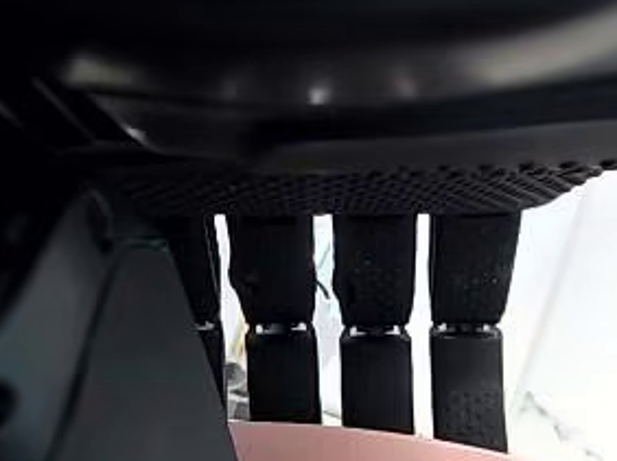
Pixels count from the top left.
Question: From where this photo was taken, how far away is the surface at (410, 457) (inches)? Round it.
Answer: About 3 inches from the camera.

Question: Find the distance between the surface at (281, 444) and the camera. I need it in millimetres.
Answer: 97 millimetres from the camera.

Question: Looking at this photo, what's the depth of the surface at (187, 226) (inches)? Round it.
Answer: That's 5 inches.

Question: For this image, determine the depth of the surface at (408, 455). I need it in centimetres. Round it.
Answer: 8 centimetres, roughly.

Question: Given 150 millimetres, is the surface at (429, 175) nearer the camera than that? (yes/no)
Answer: yes

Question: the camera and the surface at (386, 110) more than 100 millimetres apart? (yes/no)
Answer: no

